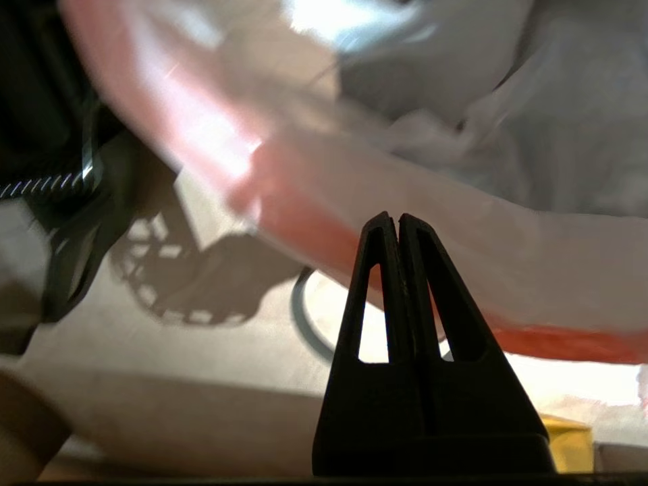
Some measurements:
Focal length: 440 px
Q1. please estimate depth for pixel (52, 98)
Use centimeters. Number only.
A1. 33.6

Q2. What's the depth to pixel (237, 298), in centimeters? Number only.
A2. 68.5

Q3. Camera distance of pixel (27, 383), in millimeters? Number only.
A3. 1040

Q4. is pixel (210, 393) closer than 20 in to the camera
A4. no

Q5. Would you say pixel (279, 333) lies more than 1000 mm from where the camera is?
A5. no

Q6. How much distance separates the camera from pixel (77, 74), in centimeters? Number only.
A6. 37.7

